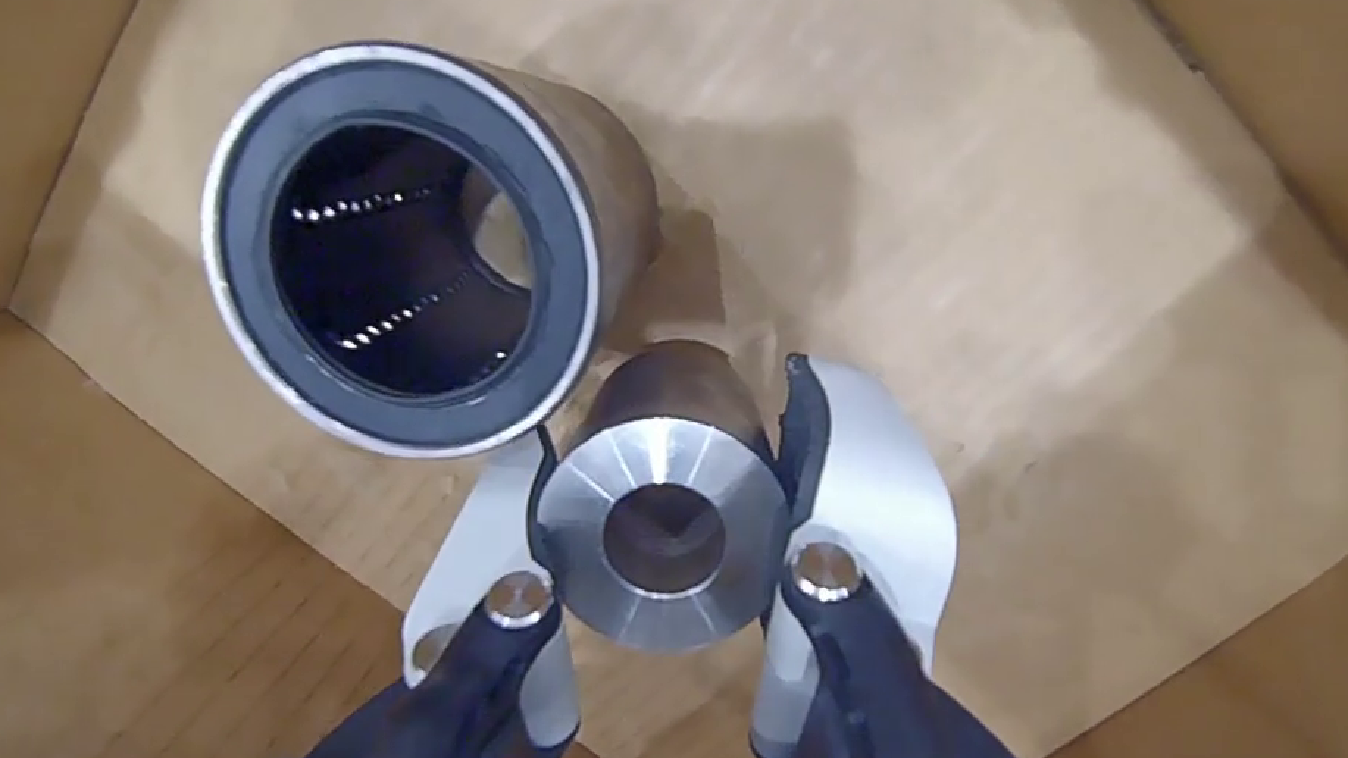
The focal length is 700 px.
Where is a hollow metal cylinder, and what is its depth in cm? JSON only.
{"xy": [428, 235], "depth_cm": 13.0}
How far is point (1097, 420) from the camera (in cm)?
15.1
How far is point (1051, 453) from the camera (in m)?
0.155
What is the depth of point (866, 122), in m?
0.134
